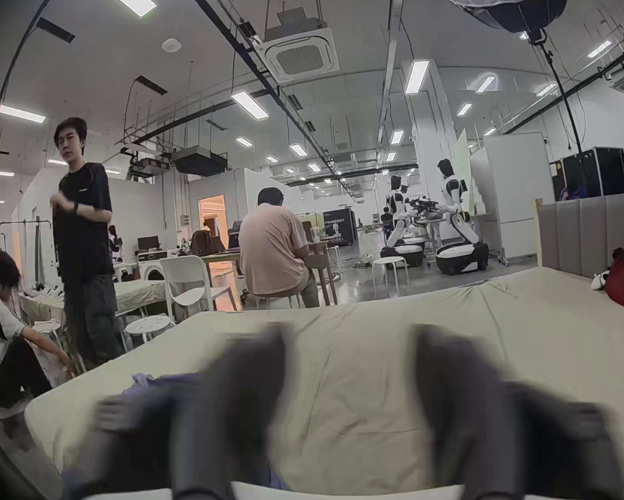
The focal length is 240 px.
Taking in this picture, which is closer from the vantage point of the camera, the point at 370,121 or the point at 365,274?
the point at 365,274

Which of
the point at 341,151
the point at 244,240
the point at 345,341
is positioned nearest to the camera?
the point at 345,341

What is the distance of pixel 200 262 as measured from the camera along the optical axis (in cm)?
164.5

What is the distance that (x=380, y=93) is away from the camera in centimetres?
611.2

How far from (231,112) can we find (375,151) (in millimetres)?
5192

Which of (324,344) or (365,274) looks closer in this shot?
(324,344)

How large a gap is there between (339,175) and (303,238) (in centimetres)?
687.4

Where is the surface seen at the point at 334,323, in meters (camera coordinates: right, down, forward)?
(0.086, 0.298, 0.960)

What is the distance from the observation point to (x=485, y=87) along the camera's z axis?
16.050 feet

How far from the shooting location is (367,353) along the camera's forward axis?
674 mm

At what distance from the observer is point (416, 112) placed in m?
5.185

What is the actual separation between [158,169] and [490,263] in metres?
8.500

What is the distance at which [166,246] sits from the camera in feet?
22.791

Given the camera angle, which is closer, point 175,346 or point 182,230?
point 175,346

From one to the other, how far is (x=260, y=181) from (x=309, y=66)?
4.999 m

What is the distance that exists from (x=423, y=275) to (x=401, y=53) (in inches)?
215.32

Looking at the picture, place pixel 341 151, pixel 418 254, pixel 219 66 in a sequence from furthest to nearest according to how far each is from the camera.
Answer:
pixel 341 151 → pixel 219 66 → pixel 418 254

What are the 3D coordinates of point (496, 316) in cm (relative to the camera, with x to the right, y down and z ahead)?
(61.9, 24.9, 65.6)

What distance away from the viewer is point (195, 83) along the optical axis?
4982 millimetres

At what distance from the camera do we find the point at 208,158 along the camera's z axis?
6.196 metres

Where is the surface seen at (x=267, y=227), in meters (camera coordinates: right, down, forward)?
(-0.298, -0.146, 1.619)

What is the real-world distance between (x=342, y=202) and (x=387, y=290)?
5825mm

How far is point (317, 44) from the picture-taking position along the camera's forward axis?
7.847 feet
